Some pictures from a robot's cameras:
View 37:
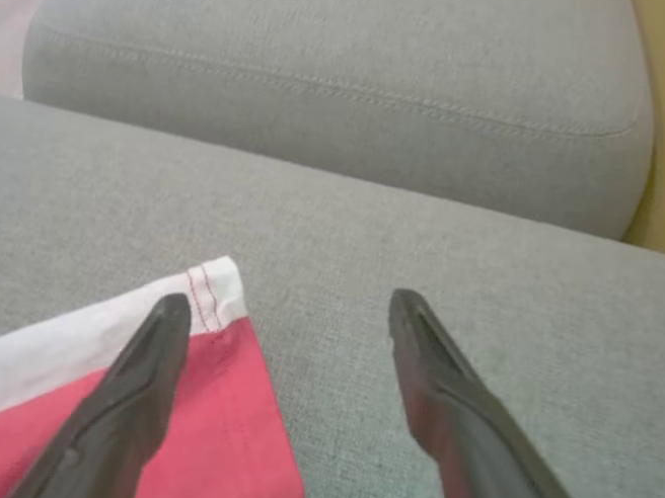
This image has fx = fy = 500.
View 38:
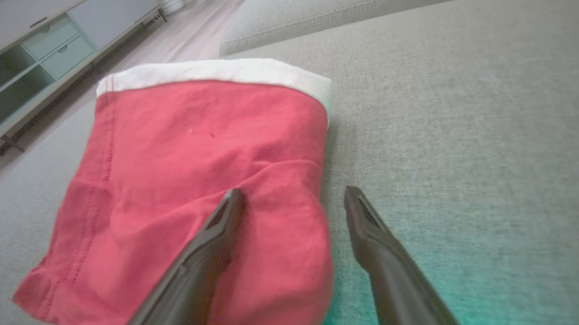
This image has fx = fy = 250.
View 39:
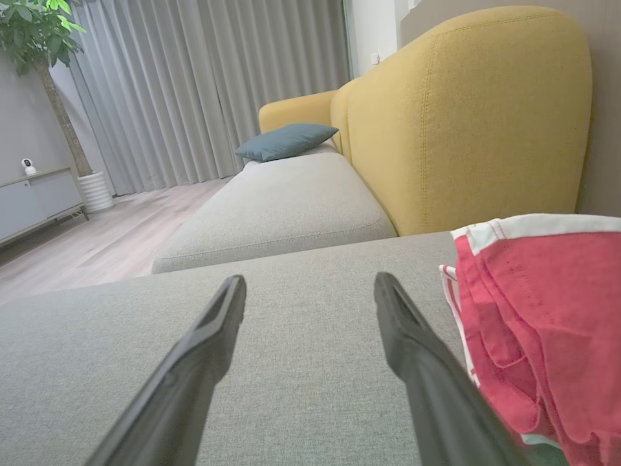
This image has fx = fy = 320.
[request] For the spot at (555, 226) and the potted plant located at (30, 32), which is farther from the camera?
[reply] the potted plant located at (30, 32)
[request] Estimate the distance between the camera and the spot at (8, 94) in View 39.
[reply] roughly 105.2 inches
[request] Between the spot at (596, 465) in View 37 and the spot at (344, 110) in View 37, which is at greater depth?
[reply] the spot at (344, 110) in View 37
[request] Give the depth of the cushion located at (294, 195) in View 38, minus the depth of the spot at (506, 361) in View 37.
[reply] -3.7 inches
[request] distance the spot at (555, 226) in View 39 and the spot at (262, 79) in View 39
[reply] roughly 151.2 inches
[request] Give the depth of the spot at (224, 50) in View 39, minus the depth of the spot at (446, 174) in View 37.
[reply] 121.8 inches
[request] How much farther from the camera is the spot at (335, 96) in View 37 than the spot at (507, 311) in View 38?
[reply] 12.1 inches
